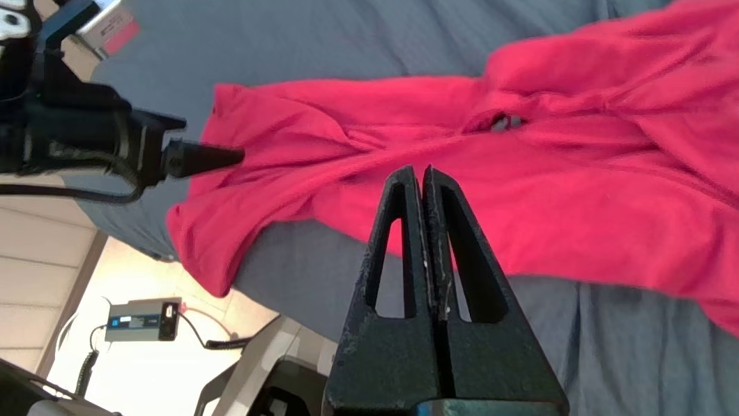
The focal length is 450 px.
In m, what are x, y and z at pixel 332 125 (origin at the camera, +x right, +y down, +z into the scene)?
(-0.032, -0.071, 0.391)

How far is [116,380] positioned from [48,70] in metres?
1.388

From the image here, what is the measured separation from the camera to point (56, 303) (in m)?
1.559

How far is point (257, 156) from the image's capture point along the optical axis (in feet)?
1.419

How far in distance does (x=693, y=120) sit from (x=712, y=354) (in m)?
0.133

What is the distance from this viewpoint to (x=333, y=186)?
0.370 metres

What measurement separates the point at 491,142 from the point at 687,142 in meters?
0.118

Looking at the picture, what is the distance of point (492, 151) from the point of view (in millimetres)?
322

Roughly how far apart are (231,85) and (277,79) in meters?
0.046

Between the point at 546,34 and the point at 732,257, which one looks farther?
the point at 546,34

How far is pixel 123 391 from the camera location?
53.37 inches

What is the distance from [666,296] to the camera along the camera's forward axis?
0.262 meters

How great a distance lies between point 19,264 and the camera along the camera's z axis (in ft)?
4.706

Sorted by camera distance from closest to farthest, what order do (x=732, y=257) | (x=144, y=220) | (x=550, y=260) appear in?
(x=732, y=257) → (x=550, y=260) → (x=144, y=220)

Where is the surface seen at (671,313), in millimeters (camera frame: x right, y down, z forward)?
(177, 62, 260)

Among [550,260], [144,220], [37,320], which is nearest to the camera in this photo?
[550,260]

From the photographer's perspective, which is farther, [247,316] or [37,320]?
[37,320]

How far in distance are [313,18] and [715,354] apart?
0.433 metres

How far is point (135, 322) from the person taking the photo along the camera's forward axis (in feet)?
4.552

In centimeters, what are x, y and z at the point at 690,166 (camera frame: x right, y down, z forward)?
(18.4, -2.4, 25.1)

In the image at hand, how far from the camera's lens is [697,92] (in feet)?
0.815

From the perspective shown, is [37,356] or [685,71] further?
[37,356]

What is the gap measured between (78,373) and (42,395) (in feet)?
3.738
